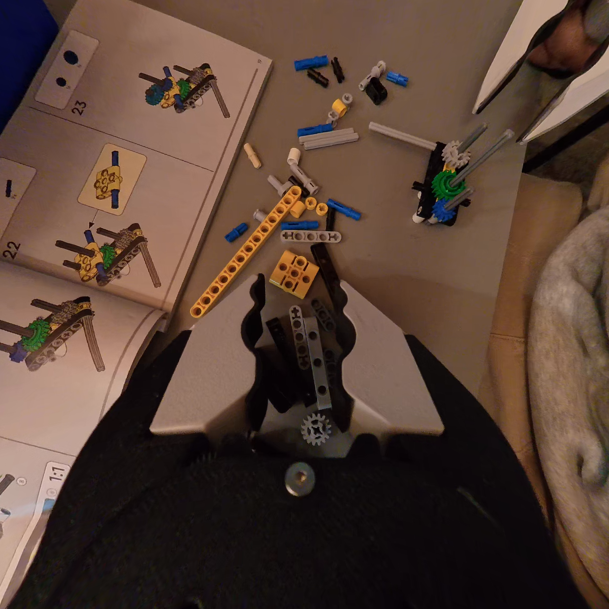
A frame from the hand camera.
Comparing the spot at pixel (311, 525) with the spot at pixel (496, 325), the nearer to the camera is the spot at pixel (311, 525).
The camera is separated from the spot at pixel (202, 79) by 0.170m.
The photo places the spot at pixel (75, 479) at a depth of 0.053m.
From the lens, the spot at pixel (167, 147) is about 0.162m away.
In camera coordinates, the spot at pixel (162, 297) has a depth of 0.149m.
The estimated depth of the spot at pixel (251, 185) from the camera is 0.170m.
